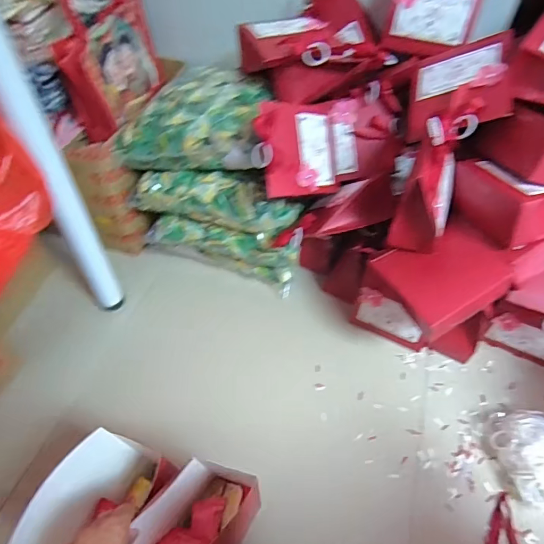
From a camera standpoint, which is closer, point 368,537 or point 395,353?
point 368,537

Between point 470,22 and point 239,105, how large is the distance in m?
0.426

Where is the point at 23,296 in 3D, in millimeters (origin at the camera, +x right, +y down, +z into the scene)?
(-497, 48, 830)

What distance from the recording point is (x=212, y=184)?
30.06 inches

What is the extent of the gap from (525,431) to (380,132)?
1.826 ft

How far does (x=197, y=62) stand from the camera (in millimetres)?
1676

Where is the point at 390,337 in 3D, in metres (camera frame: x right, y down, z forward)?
(0.234, 0.130, 0.822)

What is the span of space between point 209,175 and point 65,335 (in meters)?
0.409

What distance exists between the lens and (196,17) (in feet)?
5.217

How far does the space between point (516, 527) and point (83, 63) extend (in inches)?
41.29

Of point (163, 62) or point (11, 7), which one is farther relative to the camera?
point (163, 62)

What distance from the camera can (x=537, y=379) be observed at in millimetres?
788

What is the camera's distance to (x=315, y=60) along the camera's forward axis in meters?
0.683

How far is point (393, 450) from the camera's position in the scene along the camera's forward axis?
0.697m

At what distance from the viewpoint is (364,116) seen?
75.7cm

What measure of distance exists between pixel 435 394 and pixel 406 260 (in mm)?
266

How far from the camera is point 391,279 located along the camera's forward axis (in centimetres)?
68.9

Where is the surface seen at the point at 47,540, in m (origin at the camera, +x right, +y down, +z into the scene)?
(-0.253, 0.302, 0.468)

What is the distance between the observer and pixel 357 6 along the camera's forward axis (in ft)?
2.584

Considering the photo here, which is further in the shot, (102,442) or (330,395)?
(330,395)

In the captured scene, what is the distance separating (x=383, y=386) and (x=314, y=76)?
1.859 feet

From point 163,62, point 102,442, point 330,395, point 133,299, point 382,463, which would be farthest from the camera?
point 163,62

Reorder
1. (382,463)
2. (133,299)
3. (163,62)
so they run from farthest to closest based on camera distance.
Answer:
1. (163,62)
2. (133,299)
3. (382,463)
